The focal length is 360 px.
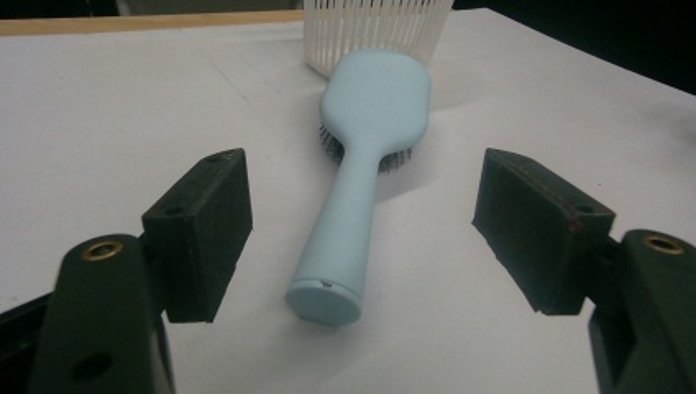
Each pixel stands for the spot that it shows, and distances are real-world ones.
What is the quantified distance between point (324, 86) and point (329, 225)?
19.7 cm

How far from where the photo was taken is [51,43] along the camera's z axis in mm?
290

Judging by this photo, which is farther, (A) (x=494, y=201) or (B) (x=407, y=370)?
(B) (x=407, y=370)

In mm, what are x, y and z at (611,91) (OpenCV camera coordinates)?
(325, -131, 437)

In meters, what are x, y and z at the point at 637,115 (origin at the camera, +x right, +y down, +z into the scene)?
(0.320, -0.090, 0.390)

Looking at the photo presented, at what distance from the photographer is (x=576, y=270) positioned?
0.076 m

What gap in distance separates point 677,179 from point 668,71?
1.187ft

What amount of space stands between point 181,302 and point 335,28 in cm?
26.7

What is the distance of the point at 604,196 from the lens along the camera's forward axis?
0.261 metres

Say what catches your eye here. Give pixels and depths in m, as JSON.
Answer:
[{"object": "handle butt", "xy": [324, 299], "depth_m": 0.135}]

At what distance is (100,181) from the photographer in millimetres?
190

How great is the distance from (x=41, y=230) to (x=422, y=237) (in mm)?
186

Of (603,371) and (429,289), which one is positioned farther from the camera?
(429,289)

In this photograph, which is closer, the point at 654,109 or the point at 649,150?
the point at 649,150

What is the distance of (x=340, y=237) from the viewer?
14.9 cm

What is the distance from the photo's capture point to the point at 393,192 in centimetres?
22.4

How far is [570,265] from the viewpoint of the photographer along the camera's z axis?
76mm

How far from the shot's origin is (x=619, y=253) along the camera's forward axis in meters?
0.070
